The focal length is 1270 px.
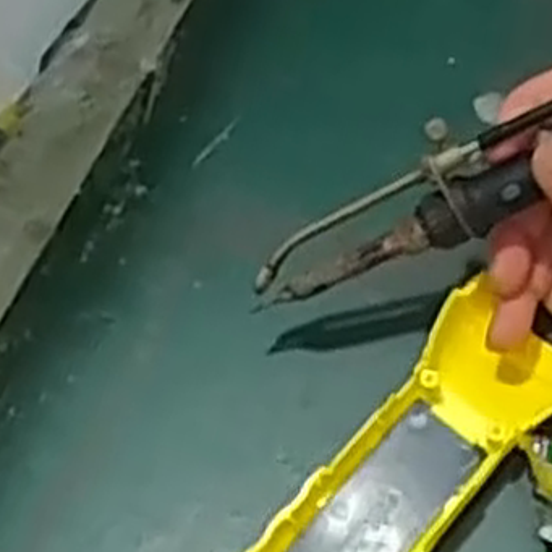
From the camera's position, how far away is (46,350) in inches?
18.88

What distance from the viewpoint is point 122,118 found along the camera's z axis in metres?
0.525

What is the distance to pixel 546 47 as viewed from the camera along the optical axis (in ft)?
1.703

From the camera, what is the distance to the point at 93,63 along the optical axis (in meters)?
0.539

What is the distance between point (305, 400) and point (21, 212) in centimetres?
13.9

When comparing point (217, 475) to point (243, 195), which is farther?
point (243, 195)

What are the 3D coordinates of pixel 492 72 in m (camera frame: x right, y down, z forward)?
(0.089, -0.083, 0.513)

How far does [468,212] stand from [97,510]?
161 millimetres

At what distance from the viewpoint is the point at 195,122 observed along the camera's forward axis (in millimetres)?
518

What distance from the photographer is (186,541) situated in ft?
1.438

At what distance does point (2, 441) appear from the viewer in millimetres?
463

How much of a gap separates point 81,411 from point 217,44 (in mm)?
165

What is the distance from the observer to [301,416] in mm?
456

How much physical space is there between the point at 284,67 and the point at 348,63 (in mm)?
27

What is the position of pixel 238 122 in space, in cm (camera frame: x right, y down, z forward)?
(-1.5, -6.2, 51.4)

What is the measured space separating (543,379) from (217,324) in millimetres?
120

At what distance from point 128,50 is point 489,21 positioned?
0.154m

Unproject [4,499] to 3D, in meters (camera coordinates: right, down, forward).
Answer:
(-0.092, 0.075, 0.452)

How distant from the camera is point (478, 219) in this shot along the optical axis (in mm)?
414
